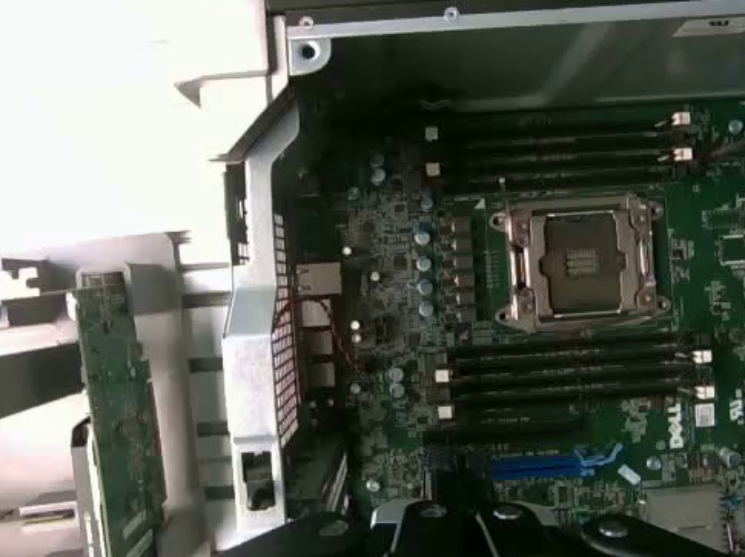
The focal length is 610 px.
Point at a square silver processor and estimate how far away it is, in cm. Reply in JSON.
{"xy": [581, 258], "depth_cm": 35.2}
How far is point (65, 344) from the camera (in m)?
0.361
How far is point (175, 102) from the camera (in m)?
0.373
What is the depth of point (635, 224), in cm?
35.2
